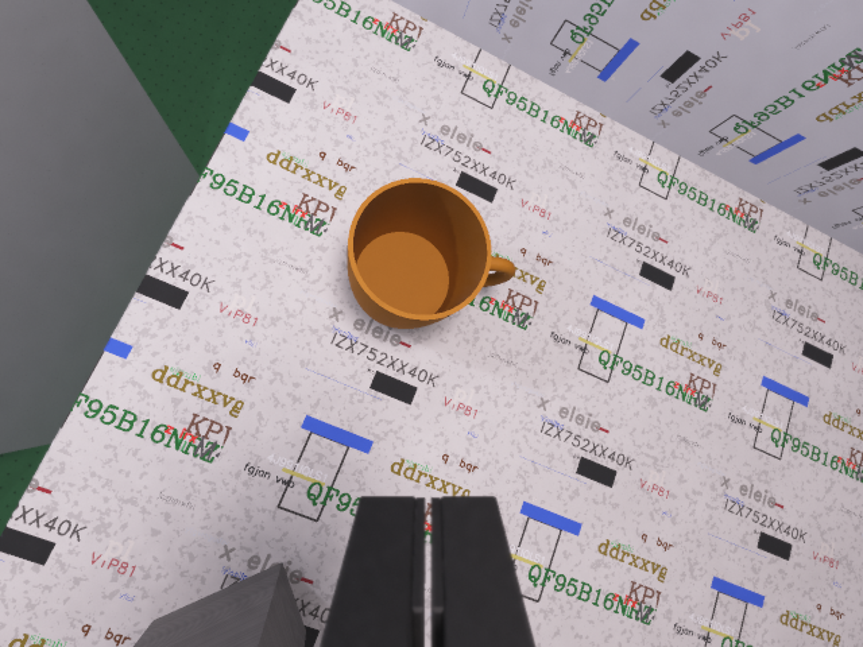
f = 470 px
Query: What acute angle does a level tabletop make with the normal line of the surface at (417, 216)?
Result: 4°
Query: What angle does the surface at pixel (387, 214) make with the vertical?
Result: 3°
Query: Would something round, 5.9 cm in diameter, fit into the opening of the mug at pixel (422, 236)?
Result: yep
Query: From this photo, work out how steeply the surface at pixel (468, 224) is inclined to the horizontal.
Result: 89°
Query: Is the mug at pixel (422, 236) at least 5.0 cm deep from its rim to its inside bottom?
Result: yep
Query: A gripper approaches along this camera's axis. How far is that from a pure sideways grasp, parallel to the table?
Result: 76°
